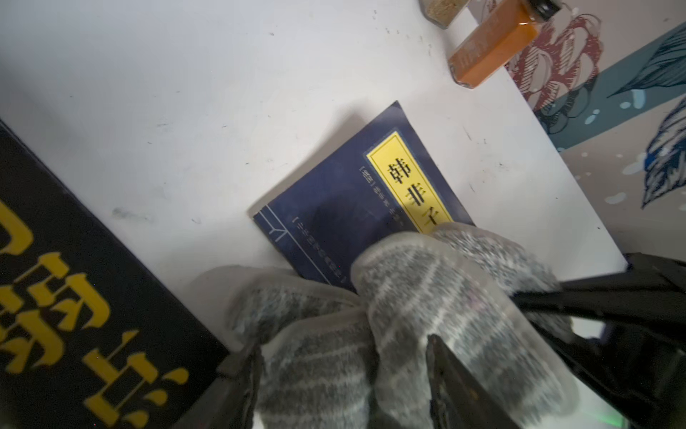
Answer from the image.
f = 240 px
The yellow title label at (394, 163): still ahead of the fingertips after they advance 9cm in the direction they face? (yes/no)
Yes.

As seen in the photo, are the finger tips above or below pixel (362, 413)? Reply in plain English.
The finger tips appear above pixel (362, 413) in the photo.

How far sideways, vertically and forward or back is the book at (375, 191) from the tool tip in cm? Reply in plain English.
2.4cm right, 2.1cm up and 10.0cm forward in the gripper frame.

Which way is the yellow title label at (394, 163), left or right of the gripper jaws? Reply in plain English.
Right, I think.

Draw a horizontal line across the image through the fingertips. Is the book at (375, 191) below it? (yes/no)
No.

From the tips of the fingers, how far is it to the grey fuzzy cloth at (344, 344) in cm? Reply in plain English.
Distance is 2.1cm.

